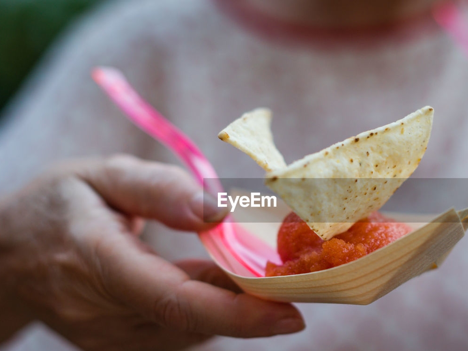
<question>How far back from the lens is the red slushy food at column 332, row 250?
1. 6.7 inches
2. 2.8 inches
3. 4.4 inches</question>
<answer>1. 6.7 inches</answer>
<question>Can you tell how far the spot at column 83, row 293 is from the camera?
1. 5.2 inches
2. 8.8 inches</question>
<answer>2. 8.8 inches</answer>
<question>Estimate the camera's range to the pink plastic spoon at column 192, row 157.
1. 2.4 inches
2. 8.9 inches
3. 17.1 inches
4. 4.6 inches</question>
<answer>2. 8.9 inches</answer>
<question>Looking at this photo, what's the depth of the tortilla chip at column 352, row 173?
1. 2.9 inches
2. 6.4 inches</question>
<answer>2. 6.4 inches</answer>
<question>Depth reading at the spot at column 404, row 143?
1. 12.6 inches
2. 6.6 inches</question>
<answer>2. 6.6 inches</answer>
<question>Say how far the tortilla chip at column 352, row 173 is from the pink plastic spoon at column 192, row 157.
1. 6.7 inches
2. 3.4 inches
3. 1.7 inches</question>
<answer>2. 3.4 inches</answer>
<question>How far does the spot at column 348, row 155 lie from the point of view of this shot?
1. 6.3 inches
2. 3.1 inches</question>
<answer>1. 6.3 inches</answer>
